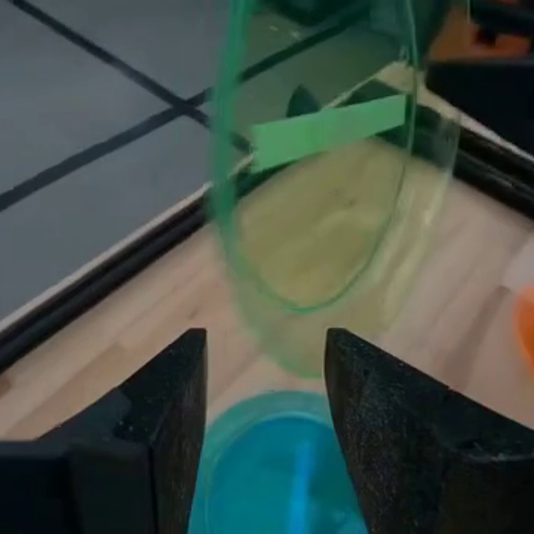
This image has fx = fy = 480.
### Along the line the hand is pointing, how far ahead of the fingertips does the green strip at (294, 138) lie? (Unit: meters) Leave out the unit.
0.048

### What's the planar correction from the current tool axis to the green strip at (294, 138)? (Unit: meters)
right by 0.008 and up by 0.044

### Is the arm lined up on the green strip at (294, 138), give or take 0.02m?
no

